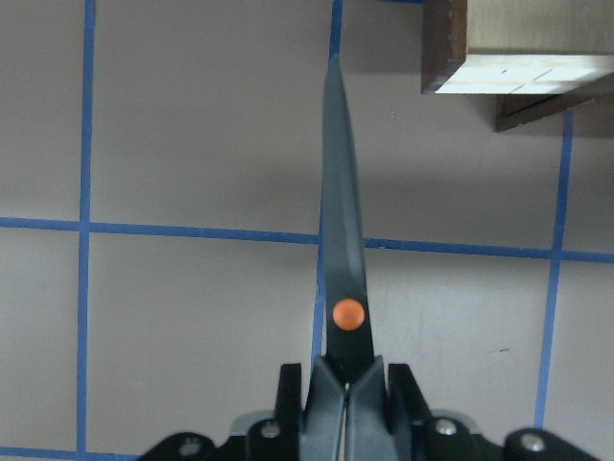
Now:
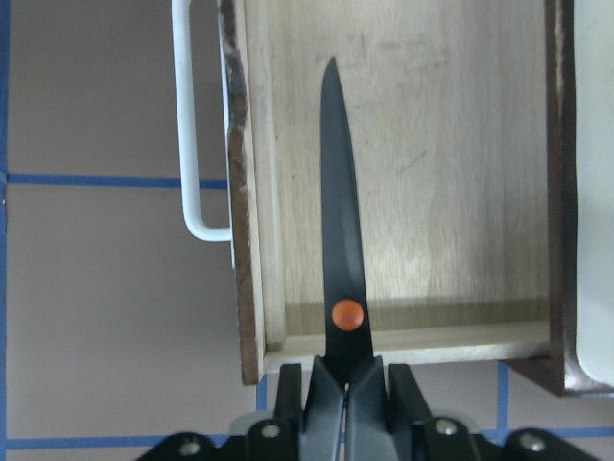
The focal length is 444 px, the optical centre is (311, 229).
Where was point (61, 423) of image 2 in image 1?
[139, 211]
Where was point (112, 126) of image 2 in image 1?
out of view
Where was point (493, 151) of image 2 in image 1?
out of view
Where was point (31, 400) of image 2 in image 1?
[112, 188]
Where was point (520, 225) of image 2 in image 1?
out of view
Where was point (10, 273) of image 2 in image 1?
[96, 65]
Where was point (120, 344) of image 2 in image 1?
[195, 140]
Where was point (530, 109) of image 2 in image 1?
out of view
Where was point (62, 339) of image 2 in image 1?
[142, 132]
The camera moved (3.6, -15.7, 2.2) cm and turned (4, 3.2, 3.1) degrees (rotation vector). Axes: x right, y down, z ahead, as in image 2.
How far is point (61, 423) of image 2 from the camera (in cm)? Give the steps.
Match in image 1: (139, 211)
Lens distortion: small
Without the rotation = (139, 211) rotated by (-4, -3.2, -3.1) degrees = (110, 252)
Shift in y = 252 − 423 = -171 px
Pixels from centre = 252 − 229 = 23 px
Depth = (focal length × move down − pixels from centre × move ahead) / shift = (444 × (-15.7) − 23 × 2.2) / (-171) = (-6970.8 − 50.6) / (-171) = -7021.4 / (-171) = 41.1 cm
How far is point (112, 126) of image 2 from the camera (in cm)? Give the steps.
Match in image 1: out of view, so can't triangulate
Depth ≈ 41.0 cm
